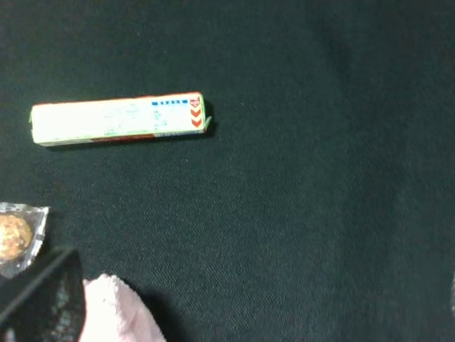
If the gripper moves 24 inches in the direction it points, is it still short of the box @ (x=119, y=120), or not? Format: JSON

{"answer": false}

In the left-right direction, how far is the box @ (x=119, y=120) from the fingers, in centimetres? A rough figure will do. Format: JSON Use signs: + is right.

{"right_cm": -11}

